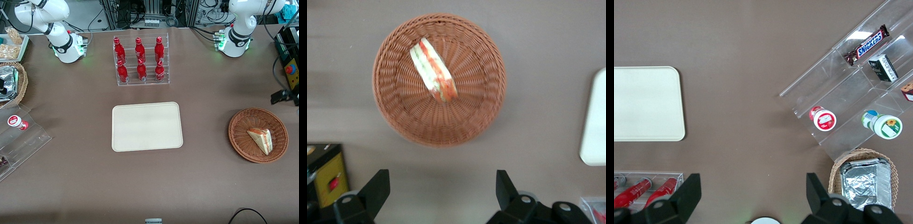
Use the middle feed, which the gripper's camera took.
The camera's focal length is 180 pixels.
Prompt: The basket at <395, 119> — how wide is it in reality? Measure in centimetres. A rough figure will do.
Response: 29 cm

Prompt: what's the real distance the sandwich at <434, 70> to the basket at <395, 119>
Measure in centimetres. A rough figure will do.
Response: 16 cm

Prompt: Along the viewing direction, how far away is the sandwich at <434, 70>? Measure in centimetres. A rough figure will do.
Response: 35 cm

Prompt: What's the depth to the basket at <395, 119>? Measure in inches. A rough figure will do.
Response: 17 in

